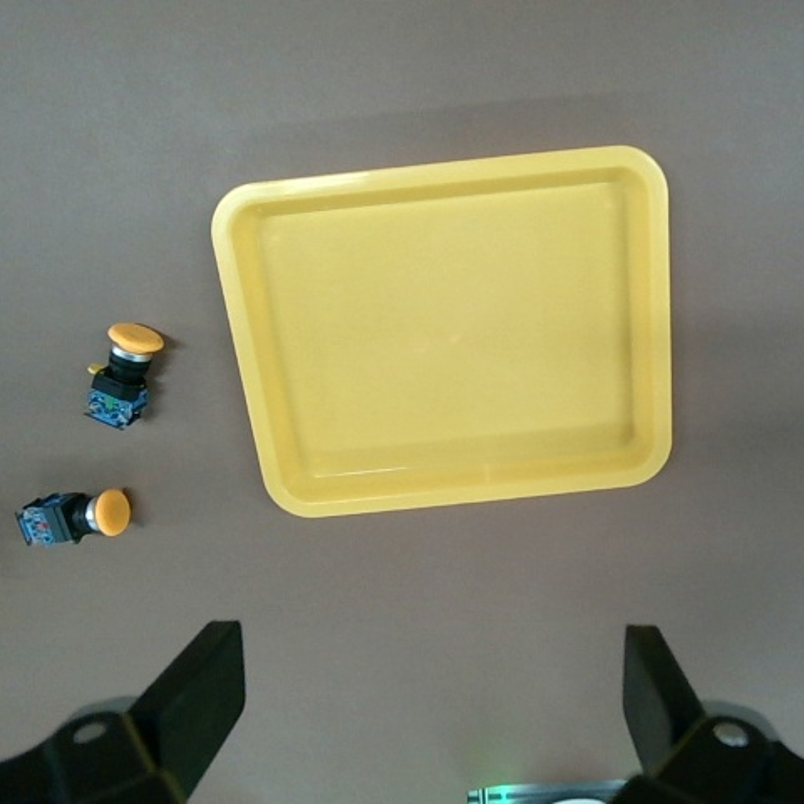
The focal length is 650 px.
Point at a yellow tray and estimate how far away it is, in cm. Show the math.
Location: (453, 327)
Edges: (237, 355), (668, 310)
Size in pixels = √((668 − 237)² + (355 − 310)²) = 433 px
Physical size ≈ 33.2 cm
Distance = focal length × physical size / size in pixels = 650 × 33.2 / 433 = 49.8 cm
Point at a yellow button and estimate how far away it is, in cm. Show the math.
Location: (136, 339)
Edges: (110, 330), (160, 347)
Size in pixels = √((160 − 110)² + (347 − 330)²) = 53 px
Physical size ≈ 3.9 cm
Distance = focal length × physical size / size in pixels = 650 × 3.9 / 53 = 47.8 cm
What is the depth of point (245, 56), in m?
0.46
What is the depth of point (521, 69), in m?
0.47
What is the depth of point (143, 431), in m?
0.54
